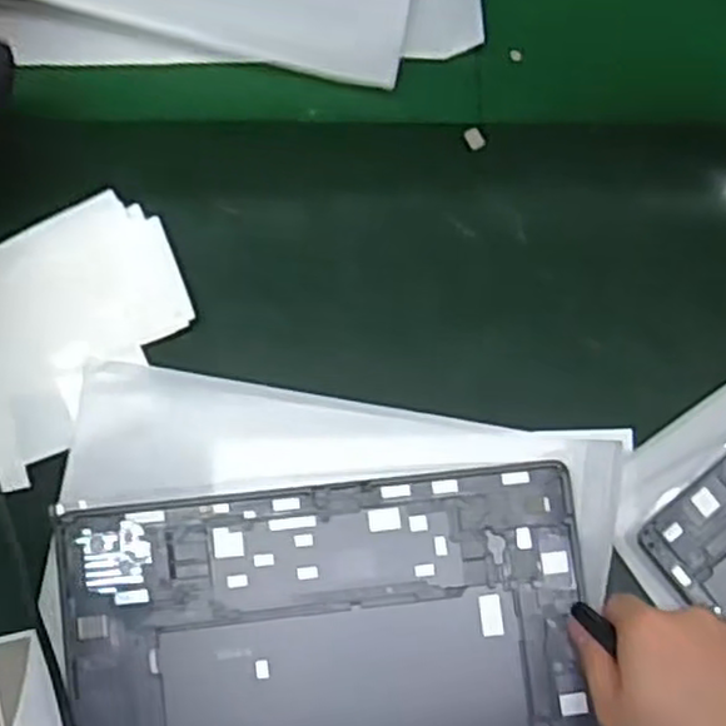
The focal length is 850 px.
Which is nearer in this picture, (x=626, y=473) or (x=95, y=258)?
(x=626, y=473)

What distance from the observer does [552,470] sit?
433 mm

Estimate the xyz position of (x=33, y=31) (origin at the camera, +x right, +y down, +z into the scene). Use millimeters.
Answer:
(-167, -164, 525)

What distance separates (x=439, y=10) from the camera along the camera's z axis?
1.729 ft

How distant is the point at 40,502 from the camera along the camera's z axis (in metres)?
0.44

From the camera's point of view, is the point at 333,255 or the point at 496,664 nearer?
the point at 496,664

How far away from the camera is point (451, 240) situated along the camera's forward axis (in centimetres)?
48.3

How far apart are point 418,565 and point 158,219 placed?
0.22m

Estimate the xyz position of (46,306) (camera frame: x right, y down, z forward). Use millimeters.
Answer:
(-156, -23, 472)

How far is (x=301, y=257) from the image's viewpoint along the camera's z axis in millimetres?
479

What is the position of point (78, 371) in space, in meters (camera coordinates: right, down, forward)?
(-0.141, 0.009, 0.462)

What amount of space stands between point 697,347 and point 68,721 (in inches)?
14.68

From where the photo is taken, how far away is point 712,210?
478 millimetres

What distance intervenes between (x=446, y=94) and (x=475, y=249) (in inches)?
3.54

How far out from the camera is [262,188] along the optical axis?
1.594ft

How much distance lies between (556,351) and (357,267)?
115 millimetres

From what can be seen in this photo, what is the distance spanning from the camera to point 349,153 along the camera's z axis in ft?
1.61

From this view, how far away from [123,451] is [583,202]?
27.7 centimetres

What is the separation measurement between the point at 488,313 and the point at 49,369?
227mm

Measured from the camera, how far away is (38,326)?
46.8 centimetres
